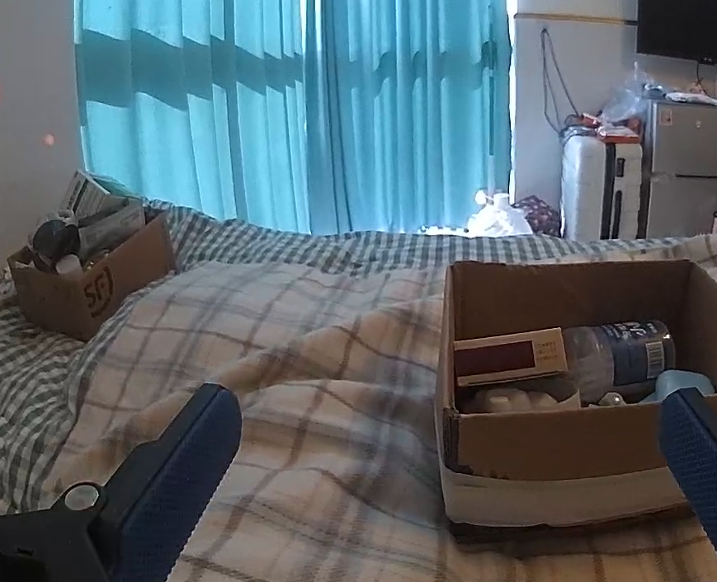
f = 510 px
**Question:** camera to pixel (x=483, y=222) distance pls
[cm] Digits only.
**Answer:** 174.0

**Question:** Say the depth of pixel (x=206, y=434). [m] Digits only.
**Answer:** 0.099

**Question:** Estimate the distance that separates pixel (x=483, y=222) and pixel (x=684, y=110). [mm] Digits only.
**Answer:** 941

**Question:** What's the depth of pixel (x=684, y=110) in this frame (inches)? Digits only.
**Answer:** 62.1

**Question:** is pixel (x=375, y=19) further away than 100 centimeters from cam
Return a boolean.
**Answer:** true

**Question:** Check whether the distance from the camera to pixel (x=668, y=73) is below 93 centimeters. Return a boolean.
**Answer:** false

